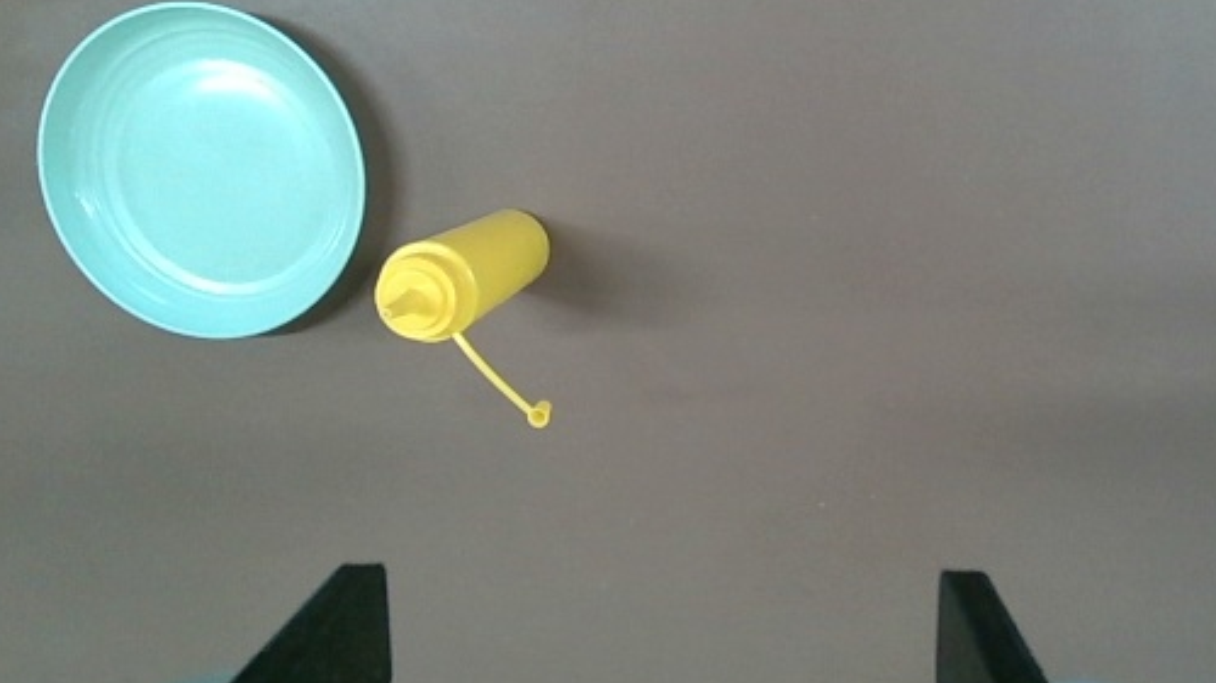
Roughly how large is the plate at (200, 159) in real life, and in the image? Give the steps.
Actual span ~ 20.1 cm
Opposite edges: (78, 48), (324, 293)
Span in the image = sqrt((324 - 78)**2 + (293 - 48)**2) = 347 px
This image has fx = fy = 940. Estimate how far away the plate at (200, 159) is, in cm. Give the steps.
Depth = focal length * actual span / span in the image = 940 * 20.1 / 347 = 54.4 cm
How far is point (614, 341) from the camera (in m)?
0.579
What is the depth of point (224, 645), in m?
0.634
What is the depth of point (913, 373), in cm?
57.0
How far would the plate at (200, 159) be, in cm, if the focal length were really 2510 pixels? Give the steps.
Depth = focal length * actual span / span in the image = 2510 * 20.1 / 347 = 145.4 cm
